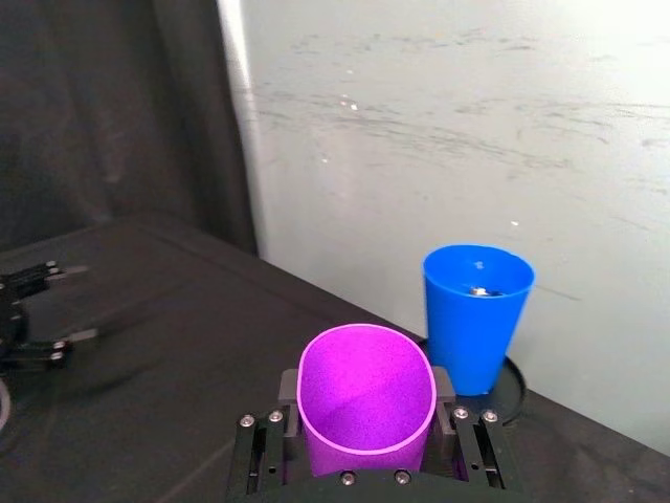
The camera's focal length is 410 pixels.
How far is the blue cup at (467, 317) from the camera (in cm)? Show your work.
Physical span: about 5.2 cm
Edges: (425, 301), (513, 334)
Span in pixels = sqrt((513 - 425)^2 + (334 - 301)^2) = 94 px
Depth = focal length * physical span / span in pixels = 410 * 5.2 / 94 = 22.7 cm
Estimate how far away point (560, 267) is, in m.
0.579
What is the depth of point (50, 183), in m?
0.713
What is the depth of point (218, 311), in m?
0.515
